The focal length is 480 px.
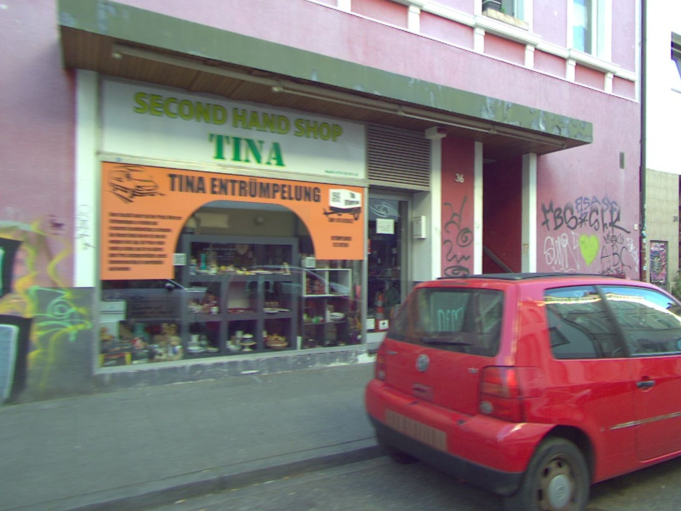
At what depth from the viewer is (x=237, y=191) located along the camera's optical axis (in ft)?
18.9

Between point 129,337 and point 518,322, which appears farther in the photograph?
point 129,337

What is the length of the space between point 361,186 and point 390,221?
60.7 inches

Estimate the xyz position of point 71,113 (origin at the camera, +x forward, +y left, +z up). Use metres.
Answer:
(4.93, 2.69, 1.36)

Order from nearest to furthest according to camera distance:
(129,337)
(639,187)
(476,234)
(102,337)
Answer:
1. (102,337)
2. (129,337)
3. (476,234)
4. (639,187)

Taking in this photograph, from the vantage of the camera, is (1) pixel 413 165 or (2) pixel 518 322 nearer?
(2) pixel 518 322

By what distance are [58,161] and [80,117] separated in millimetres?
498

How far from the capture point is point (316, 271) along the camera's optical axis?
262 inches

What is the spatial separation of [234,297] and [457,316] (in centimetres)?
379

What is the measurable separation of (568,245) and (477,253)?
160cm

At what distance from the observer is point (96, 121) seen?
5.05 meters

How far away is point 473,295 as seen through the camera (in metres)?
3.10

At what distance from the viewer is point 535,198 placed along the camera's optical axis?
820 cm

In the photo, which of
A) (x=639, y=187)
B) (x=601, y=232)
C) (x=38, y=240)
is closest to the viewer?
(x=38, y=240)

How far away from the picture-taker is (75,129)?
4942 millimetres

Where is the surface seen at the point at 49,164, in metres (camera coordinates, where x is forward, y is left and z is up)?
(4.82, 2.85, 0.86)

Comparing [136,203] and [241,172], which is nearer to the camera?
[136,203]

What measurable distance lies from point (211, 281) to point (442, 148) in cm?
386

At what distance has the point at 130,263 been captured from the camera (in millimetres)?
5236

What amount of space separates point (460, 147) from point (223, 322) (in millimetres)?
4366

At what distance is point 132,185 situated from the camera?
516 cm

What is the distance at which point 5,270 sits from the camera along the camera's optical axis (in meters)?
4.63

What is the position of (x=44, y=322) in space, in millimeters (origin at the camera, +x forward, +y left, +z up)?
(4801, 2889, -631)
